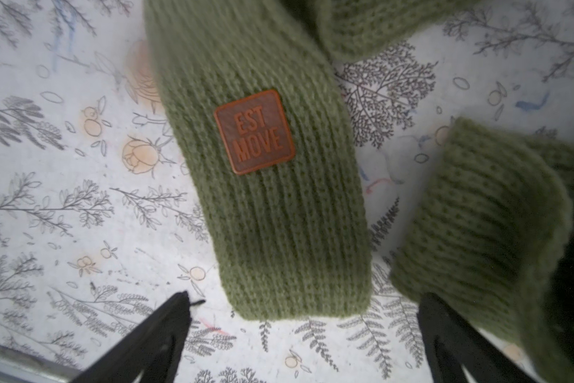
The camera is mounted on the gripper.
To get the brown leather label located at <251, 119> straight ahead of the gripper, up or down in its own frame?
It's up in the gripper's frame.
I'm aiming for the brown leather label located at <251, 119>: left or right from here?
From what I can see, left.
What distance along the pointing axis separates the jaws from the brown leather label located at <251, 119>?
I'd say 1.5 in.
